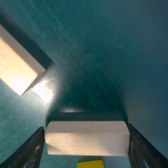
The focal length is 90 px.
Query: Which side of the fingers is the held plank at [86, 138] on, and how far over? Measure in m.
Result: Probably 0.004m to the right.
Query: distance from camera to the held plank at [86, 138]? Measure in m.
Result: Estimated at 0.082m.
